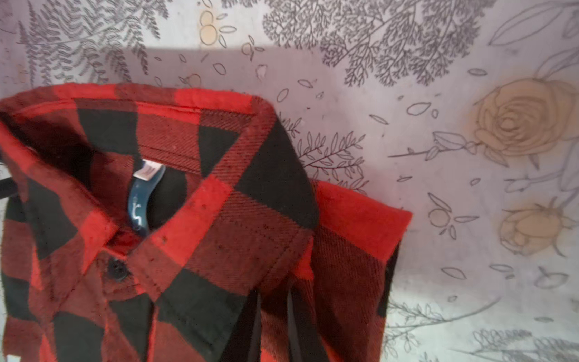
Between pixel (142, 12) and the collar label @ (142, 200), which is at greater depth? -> pixel (142, 12)
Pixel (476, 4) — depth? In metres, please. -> 0.088 metres
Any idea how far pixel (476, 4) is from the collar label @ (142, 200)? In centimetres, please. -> 15.7 centimetres
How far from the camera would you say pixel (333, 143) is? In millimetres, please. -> 111 millimetres
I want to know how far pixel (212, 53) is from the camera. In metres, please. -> 0.121 metres
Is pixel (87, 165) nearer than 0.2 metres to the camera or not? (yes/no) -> yes
